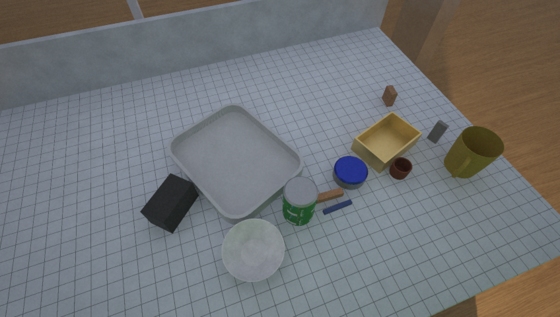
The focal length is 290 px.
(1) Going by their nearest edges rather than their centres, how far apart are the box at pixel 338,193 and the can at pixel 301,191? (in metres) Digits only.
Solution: 0.013
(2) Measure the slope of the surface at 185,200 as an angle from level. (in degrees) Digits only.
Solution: 90
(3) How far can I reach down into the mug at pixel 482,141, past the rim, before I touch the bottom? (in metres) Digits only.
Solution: 0.104
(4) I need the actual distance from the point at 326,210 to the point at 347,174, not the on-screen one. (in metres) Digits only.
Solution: 0.105
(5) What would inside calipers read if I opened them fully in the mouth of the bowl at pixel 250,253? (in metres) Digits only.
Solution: 0.130
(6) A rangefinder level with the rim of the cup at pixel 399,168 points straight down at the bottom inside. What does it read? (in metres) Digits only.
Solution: 0.034
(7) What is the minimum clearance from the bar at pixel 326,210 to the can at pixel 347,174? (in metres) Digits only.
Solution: 0.028
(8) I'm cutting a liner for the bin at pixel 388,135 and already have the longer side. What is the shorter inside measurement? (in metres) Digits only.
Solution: 0.093
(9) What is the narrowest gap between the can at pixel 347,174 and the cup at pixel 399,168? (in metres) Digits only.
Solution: 0.065
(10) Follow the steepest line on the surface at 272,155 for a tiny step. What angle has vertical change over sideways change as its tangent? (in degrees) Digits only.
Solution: 0
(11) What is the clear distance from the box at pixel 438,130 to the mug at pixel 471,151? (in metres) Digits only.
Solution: 0.037
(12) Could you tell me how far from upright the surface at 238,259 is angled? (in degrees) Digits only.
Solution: 56
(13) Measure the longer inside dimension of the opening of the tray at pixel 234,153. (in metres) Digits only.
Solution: 0.296
